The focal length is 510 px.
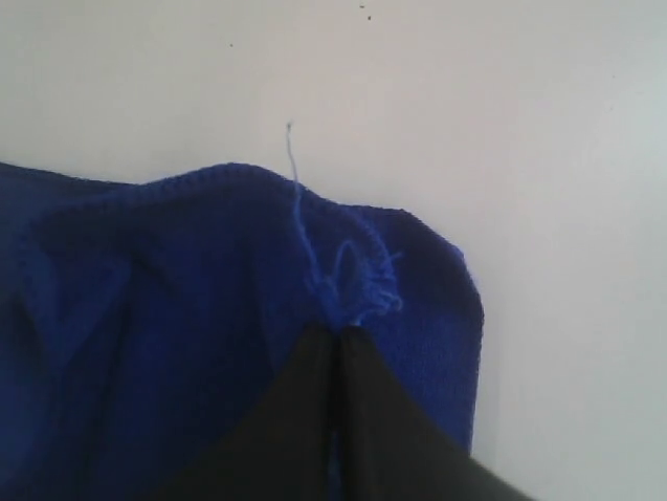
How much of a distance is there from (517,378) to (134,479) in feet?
0.466

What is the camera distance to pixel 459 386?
188 mm

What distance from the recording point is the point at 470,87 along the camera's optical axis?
22.1 cm

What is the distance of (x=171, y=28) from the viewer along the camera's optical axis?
0.776ft

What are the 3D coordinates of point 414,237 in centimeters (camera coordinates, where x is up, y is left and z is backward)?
(0.5, -3.2, -20.1)

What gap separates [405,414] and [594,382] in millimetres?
145

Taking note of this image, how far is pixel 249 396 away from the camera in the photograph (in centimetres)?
18.8

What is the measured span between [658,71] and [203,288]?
0.207 metres

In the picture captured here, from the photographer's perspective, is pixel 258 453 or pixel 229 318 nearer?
pixel 258 453

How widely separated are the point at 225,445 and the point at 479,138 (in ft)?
0.589

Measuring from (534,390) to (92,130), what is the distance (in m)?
0.214

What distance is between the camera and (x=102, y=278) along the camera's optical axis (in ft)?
0.652

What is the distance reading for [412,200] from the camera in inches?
8.42

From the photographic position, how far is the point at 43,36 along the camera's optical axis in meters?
0.240

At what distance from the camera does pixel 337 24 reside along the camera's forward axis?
0.757 feet

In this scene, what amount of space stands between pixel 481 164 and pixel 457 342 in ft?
0.247

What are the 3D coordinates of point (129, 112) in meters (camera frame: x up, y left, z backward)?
(0.062, 0.092, -0.230)

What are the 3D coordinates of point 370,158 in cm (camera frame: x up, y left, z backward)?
(3.9, -1.6, -21.9)

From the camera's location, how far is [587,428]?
7.62 inches

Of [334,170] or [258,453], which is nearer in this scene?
[258,453]
